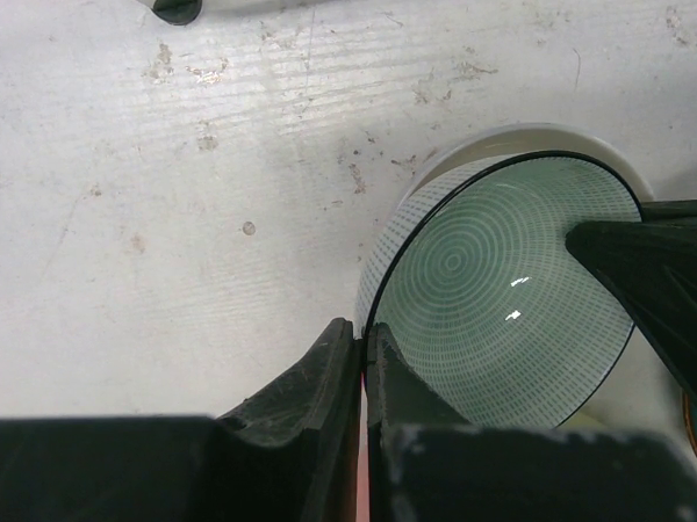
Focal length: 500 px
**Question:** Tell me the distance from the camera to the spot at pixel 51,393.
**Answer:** About 291mm

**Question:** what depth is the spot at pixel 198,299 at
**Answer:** About 275mm

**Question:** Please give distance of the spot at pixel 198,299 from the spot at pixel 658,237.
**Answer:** About 218mm

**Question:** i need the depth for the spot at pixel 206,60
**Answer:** About 243mm

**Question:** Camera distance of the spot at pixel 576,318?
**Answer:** About 191mm

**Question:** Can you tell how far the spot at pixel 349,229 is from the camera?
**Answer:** About 263mm

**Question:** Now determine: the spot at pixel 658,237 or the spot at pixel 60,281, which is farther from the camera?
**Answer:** The spot at pixel 60,281

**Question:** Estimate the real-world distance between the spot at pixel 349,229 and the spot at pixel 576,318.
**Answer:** About 121mm

